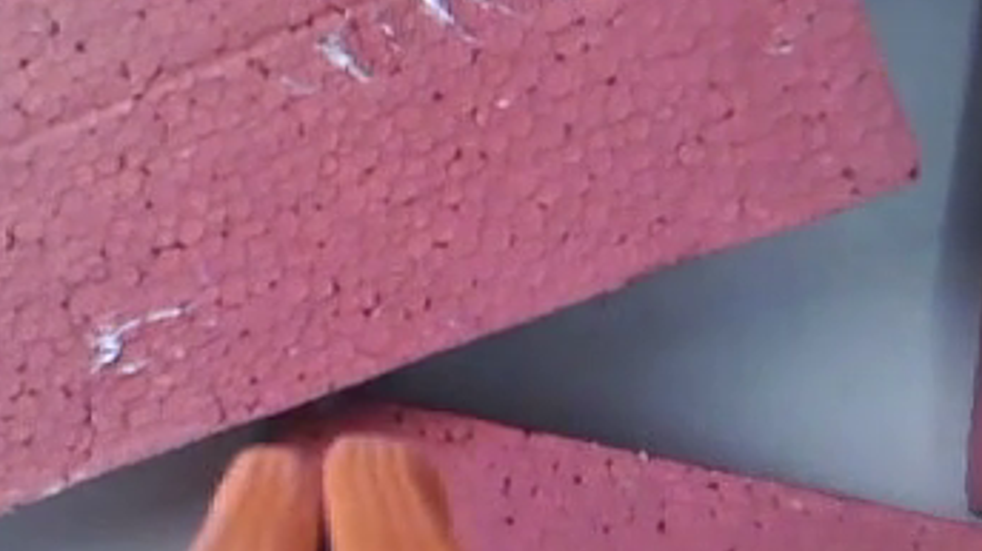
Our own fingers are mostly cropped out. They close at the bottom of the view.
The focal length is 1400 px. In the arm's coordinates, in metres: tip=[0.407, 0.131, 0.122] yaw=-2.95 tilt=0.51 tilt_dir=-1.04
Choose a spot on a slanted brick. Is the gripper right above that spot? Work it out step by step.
Slanted brick: pixel (109, 38)
Spot straight below the gripper: (431, 461)
Gap right in the image ~ -0.042 m
Gap up in the image ~ 0.059 m
Image right, in the arm's axes = (cos(yaw), sin(yaw)) = (cos(-2.95), sin(-2.95)) = (-0.982, -0.190)
Image up, in the arm's axes = (-sin(yaw), cos(yaw)) = (0.190, -0.982)
Move = gap right * image right + gap up * image up = -0.042 * (-0.982, -0.190) + 0.059 * (0.190, -0.982) = (0.052, -0.050) m
Target = tip + move = (0.407, 0.131) + (0.052, -0.050) = (0.459, 0.081) m
Length of the move = sqrt(0.052**2 + (-0.050)**2) = 0.072 m
Lined up (within 0.02 m)? 0.072 >= 0.02, so no
